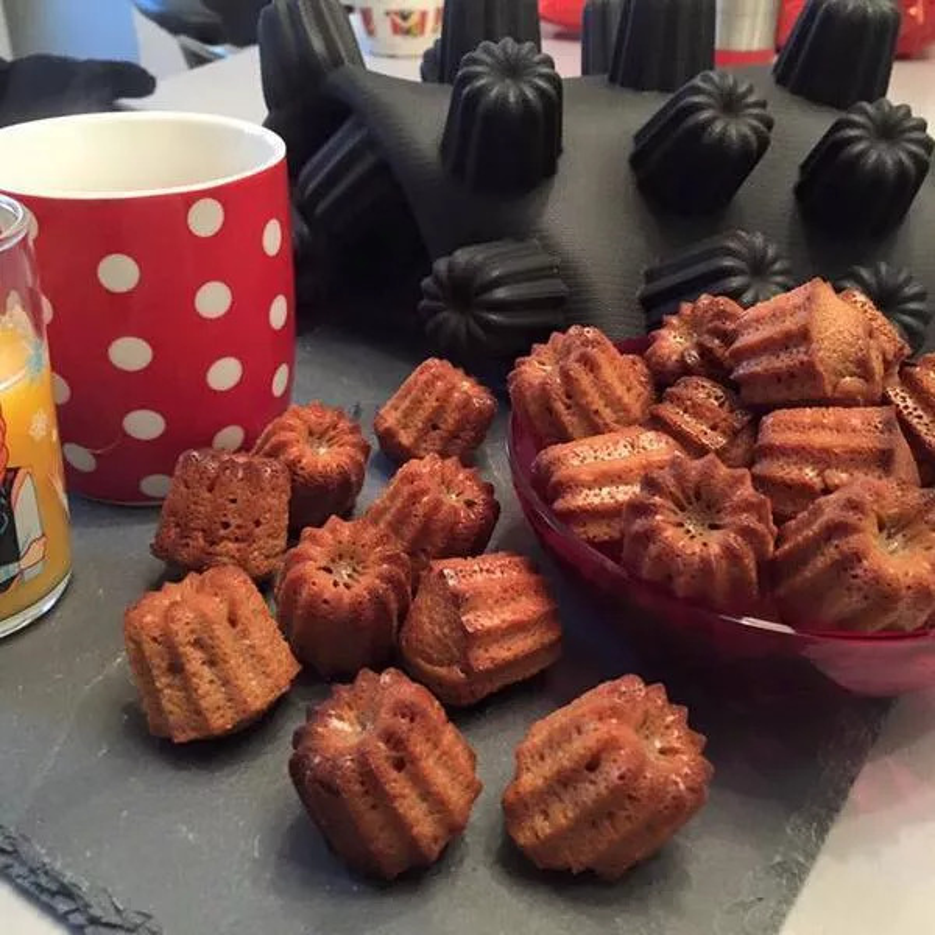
Is the surface at (240, 299) out past 80 centimeters from the camera?
1. Yes
2. No
-> 2.
Distance to the surface at (267, 262) exceeds distance to the golden brown canelé seen at (384, 773) by how much?
1. 8.7 centimeters
2. 4.8 centimeters
-> 1.
Please tell me the depth of the surface at (739, 758) as seen from the camera.
1. 10.9 centimeters
2. 20.2 centimeters
3. 37.5 centimeters
4. 5.9 centimeters
-> 3.
